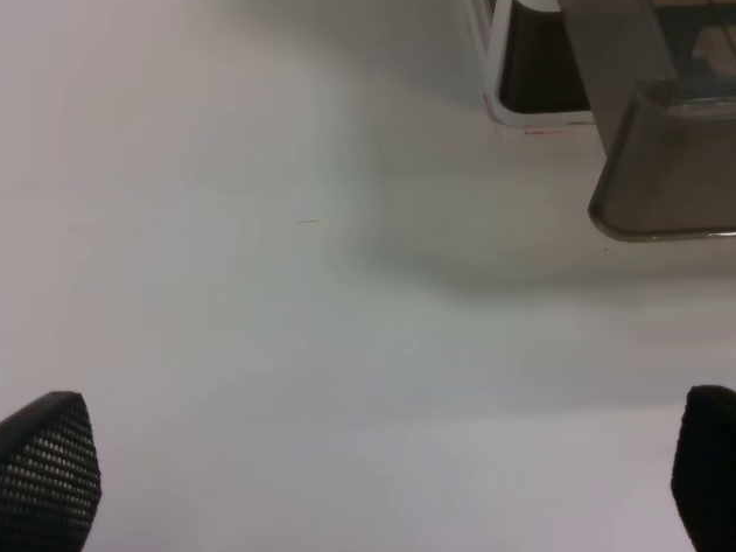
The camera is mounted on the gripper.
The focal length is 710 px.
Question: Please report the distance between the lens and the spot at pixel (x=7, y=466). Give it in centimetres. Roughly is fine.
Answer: It's about 10 cm away.

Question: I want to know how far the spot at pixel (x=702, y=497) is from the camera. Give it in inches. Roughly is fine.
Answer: Around 4 in.

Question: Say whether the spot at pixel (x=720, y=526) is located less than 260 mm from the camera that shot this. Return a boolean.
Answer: true

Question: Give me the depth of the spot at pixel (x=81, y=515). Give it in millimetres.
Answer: The depth is 117 mm.

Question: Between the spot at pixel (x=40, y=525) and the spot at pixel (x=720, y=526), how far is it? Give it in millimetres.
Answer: Around 100 mm, point to point.

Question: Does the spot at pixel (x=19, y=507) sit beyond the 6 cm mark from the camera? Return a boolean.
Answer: true

